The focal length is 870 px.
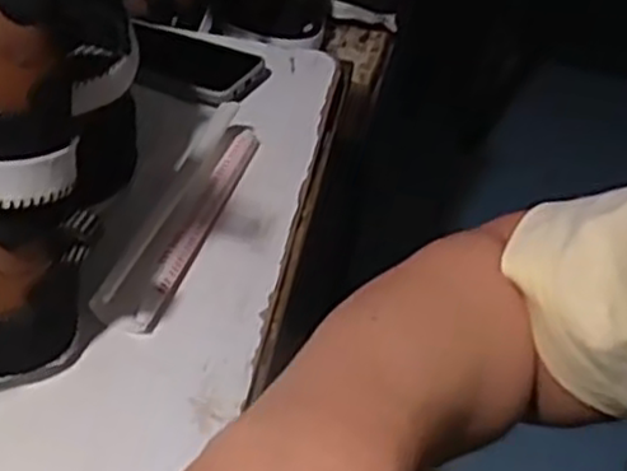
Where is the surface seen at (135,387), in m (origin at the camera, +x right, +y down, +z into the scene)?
(-0.101, 0.085, 0.479)

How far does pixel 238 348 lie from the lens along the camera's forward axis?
513mm

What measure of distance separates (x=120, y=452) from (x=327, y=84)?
412 mm

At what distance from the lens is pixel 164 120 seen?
71.3 centimetres

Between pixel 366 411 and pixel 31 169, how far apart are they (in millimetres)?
209

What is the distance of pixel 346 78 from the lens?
78.5 centimetres

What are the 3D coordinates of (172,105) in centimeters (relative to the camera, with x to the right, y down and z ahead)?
(-11.9, -10.8, 70.9)

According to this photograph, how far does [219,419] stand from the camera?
465 mm

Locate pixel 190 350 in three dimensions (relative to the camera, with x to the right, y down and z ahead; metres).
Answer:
(-0.073, 0.067, 0.502)

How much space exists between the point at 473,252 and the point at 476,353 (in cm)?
6.3

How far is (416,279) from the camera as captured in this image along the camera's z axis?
344 millimetres

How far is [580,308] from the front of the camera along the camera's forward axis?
0.33 meters

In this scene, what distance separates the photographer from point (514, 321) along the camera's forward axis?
34.1 cm

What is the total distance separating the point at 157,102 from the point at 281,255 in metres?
0.21

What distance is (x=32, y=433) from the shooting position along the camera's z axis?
17.55 inches

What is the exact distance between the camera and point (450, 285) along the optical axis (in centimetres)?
34.0
